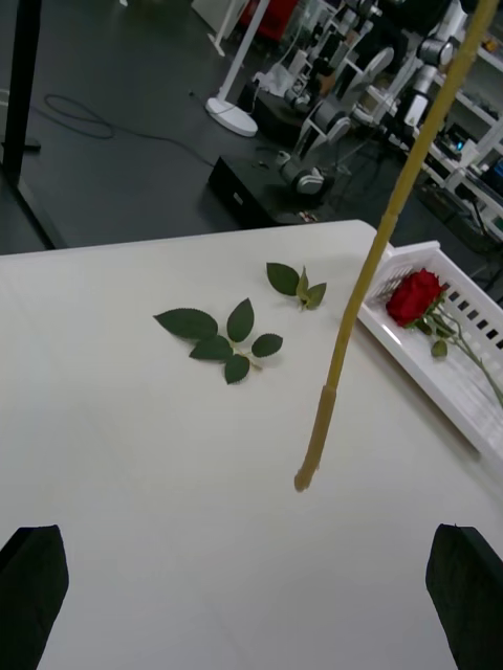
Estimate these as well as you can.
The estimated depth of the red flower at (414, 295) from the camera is 0.720 m.
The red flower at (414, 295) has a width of 0.064 m.
